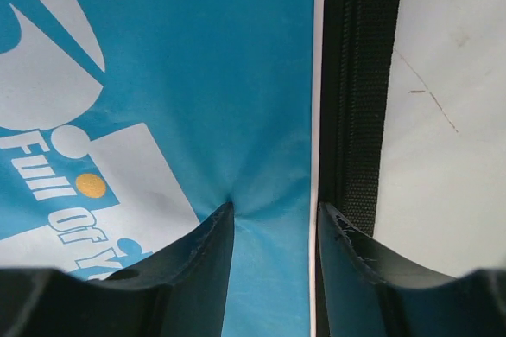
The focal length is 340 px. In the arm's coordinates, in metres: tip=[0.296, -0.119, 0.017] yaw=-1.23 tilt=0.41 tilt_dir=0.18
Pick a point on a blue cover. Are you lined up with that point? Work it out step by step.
Blue cover: pixel (156, 79)
Spot straight below the gripper: (275, 212)
Error right in the image ≈ -0.042 m
Error up in the image ≈ 0.059 m
Image right, in the arm's axes = (cos(yaw), sin(yaw)) = (cos(-1.23), sin(-1.23)) = (0.334, -0.942)
Image up, in the arm's axes = (-sin(yaw), cos(yaw)) = (0.942, 0.334)
Move = error right · image right + error up · image up = -0.042 · (0.334, -0.942) + 0.059 · (0.942, 0.334) = (0.042, 0.059) m
New position = tip + move = (0.296, -0.119) + (0.042, 0.059) = (0.338, -0.060) m
Length of the move = √(0.042² + 0.059²) = 0.072 m
Lined up (within 0.02 m)? 0.072 ≥ 0.02, so no
